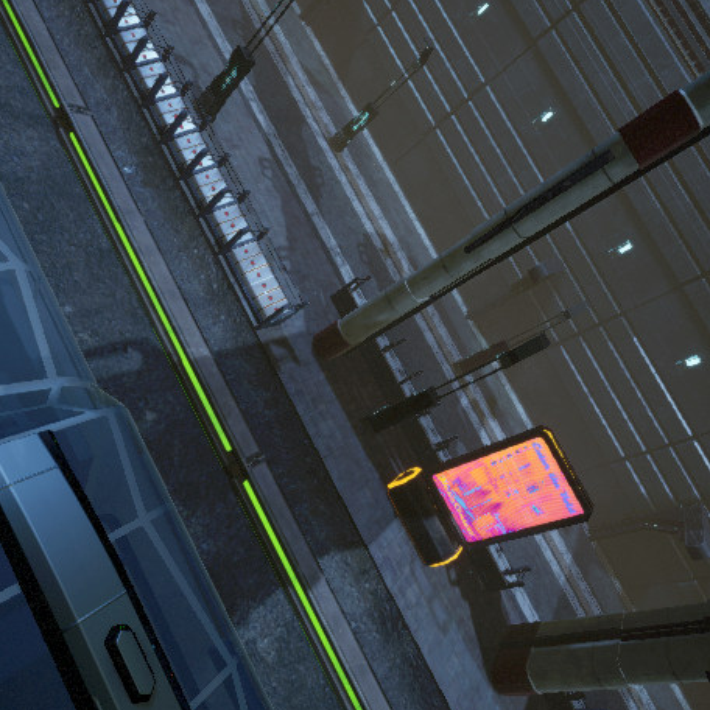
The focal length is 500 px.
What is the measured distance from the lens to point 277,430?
13.2 metres

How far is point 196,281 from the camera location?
13.5m

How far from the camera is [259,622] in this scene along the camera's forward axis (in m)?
11.0

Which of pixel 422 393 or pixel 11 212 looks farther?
pixel 422 393

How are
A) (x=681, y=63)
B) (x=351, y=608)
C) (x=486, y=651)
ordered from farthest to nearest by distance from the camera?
1. (x=681, y=63)
2. (x=486, y=651)
3. (x=351, y=608)

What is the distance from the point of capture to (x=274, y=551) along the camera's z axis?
38.7 ft

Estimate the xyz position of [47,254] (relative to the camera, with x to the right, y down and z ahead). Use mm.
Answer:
(-6928, -2255, 11135)

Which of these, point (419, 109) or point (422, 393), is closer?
point (422, 393)

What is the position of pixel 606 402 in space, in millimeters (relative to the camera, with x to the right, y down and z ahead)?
(11406, 2168, 22781)

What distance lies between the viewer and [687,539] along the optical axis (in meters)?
19.5

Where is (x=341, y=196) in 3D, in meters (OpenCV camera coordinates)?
(-0.57, -6.52, 20.63)

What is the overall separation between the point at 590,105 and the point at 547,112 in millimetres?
1731

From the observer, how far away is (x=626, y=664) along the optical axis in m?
12.0

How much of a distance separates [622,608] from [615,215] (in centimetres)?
1767

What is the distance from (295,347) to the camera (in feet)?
46.7

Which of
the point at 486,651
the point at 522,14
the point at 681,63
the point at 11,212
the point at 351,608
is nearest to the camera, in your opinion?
the point at 11,212

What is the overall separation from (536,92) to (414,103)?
5709mm

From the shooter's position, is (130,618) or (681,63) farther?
(681,63)

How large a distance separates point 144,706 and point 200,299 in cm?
1114

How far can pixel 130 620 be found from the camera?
3.52 m

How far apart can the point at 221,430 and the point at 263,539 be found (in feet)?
9.14

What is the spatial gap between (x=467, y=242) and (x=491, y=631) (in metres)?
11.6

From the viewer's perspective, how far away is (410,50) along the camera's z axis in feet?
79.3
